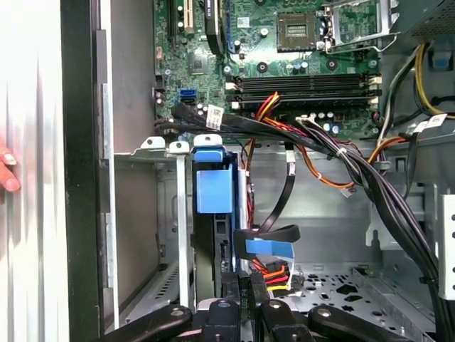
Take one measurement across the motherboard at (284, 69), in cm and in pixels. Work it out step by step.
Actual size ≈ 24.3 cm
Opposite edges: (155, 69), (378, 69)
Size in pixels = 378 − 155 = 223 px
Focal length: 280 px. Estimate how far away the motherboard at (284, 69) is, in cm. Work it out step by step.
Distance = focal length × actual size / size in pixels = 280 × 24.3 / 223 = 30.5 cm
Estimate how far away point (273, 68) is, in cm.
30.8
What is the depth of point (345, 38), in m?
0.30
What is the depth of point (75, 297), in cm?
16.1
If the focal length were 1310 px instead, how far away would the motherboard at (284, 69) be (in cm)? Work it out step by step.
Distance = focal length × actual size / size in pixels = 1310 × 24.3 / 223 = 142.7 cm
